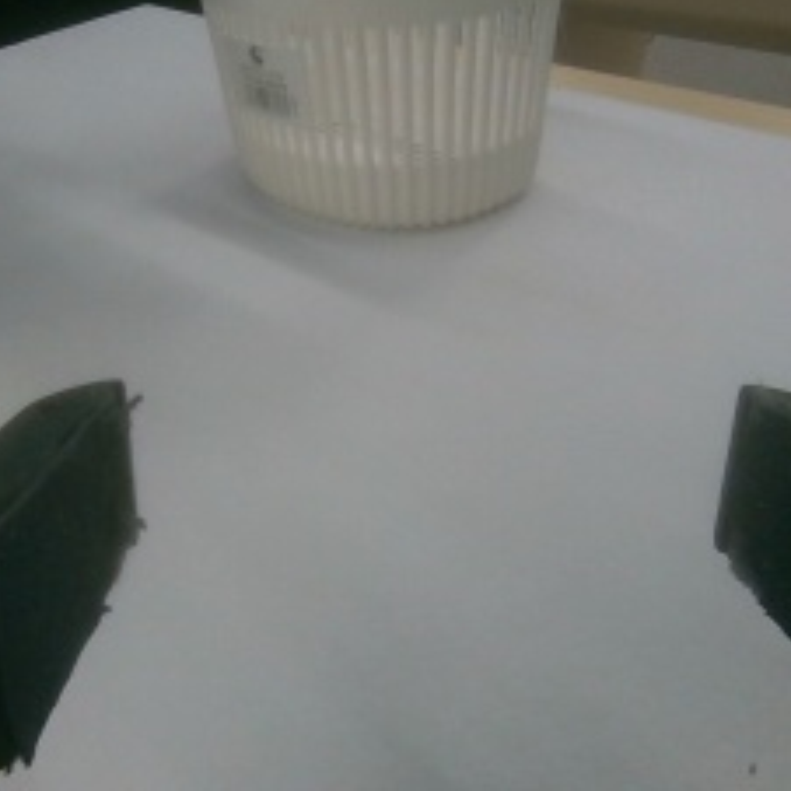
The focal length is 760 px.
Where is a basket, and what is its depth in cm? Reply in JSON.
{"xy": [379, 85], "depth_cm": 28.2}
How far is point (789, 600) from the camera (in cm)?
8.8
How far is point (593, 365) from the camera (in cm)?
25.0
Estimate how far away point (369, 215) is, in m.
0.318
